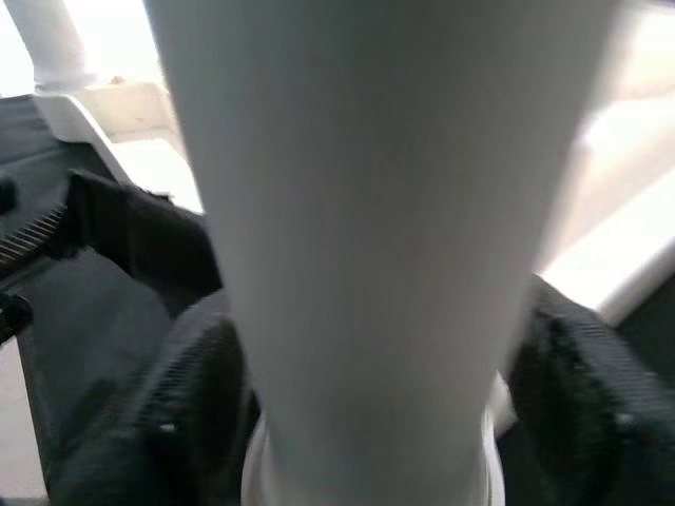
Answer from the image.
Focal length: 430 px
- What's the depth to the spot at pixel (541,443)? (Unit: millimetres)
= 70
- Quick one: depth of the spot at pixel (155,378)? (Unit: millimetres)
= 63
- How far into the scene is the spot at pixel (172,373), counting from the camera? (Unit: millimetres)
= 64
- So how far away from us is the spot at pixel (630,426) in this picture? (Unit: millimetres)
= 57
